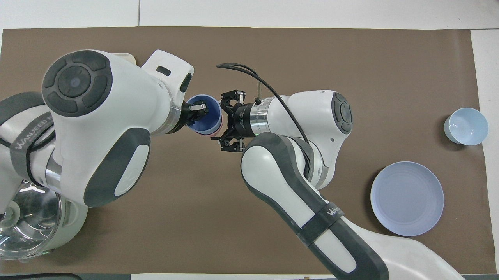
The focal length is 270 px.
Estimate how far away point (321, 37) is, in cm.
89.6
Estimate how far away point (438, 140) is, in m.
0.854
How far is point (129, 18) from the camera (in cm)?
90.9
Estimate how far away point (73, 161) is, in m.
0.276
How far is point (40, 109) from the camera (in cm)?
30.6
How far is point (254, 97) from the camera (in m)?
0.877
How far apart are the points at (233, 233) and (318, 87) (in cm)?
54.3
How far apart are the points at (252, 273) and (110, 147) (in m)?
0.677
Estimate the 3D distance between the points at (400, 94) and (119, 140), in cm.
88.0
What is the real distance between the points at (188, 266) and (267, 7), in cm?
88.1
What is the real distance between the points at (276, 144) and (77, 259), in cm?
79.3
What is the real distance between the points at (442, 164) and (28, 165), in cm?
101.8
